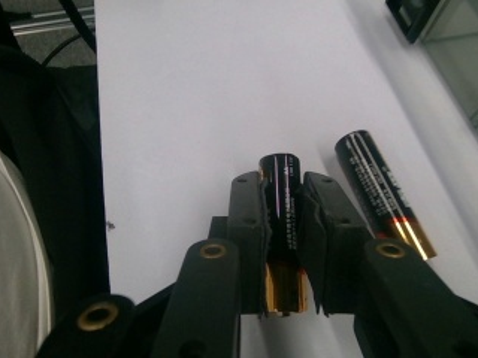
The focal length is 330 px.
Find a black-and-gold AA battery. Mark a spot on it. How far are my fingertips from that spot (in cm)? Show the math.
Where the fingertips would meet: at (279, 197), depth ≈ 11.2 cm
Black-and-gold AA battery: at (278, 166), depth ≈ 9.4 cm
Forward = object depth − fingertip depth = 9.4 − 11.2 = -1.8 cm
Right of the fingertips ≈ -0.2 cm
Down from the fingertips ≈ -1.0 cm
Total distance = √(forward² + right² + down²) = √((-1.8)² + (-0.2)² + (-1.0)²) = 2.1 cm
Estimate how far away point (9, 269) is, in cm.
15.3
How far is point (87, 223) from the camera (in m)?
0.183
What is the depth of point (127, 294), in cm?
10.6
